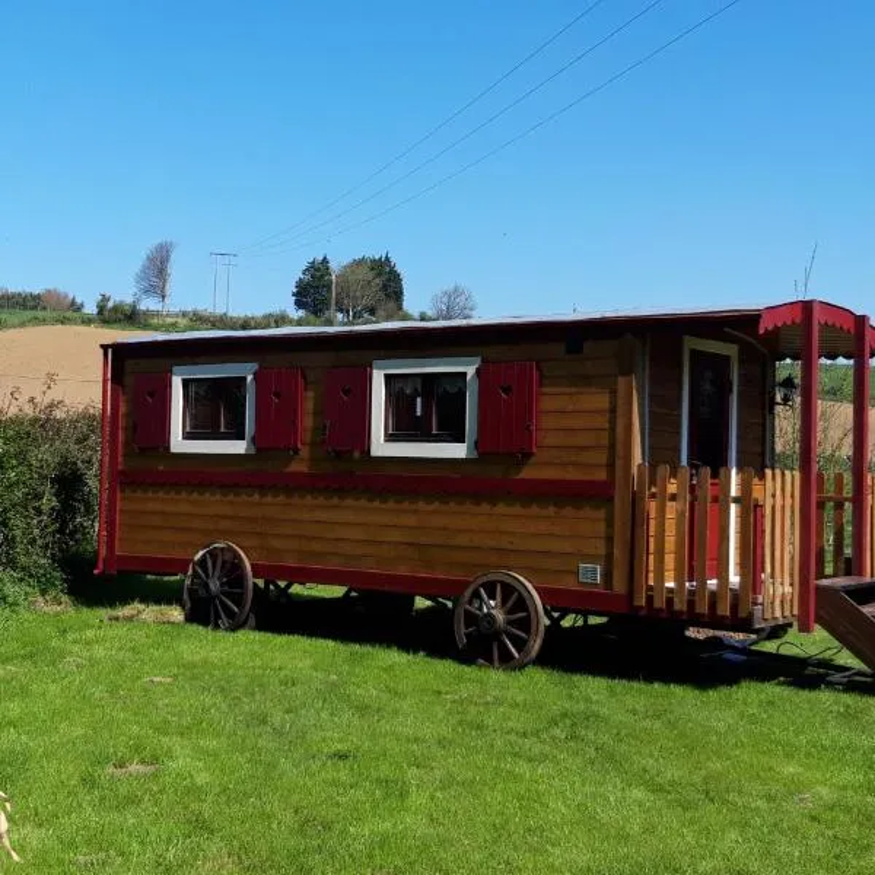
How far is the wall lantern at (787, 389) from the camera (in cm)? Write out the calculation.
Edges: (789, 373), (786, 406)
Physical size ≈ 30.3 cm
Apparent size = √((789 - 786)² + (406 - 373)²) = 33 px
Focal length ≈ 1120 px
Distance = focal length × physical size / apparent size = 1120 × 30.3 / 33 = 1028.4 cm
